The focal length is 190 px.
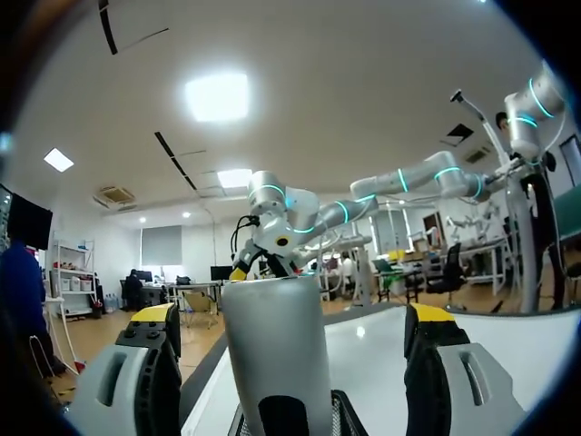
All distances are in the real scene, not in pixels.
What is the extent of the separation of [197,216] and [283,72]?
4.158m

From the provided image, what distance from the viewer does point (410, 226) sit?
15.161 ft

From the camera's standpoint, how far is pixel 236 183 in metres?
3.410

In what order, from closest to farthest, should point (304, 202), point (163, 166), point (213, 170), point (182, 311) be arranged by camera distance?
point (304, 202), point (163, 166), point (213, 170), point (182, 311)

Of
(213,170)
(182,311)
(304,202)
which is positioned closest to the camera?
(304,202)

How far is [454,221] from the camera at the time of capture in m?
2.621

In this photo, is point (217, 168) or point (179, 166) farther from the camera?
point (217, 168)

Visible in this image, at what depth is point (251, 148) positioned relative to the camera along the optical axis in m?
2.541

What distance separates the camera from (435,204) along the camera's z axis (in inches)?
173.41

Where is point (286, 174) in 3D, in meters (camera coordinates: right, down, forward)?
(-0.162, -0.931, 3.460)

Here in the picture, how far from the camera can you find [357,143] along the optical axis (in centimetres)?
268.3

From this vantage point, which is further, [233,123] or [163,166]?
[163,166]

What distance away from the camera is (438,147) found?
8.666 feet

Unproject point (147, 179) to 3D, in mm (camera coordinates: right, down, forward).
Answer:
(-2597, -810, 2576)

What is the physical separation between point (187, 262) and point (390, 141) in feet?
18.010

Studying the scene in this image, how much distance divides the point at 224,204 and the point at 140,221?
8.703 ft

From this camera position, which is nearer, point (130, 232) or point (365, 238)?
point (365, 238)

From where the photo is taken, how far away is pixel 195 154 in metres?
2.382

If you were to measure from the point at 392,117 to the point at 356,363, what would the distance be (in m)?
2.735

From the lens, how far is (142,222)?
4.164m

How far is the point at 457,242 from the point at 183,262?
6.412m

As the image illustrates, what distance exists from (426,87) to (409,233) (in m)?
3.977

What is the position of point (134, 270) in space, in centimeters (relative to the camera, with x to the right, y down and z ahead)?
(-455.8, 127.4, 393.6)
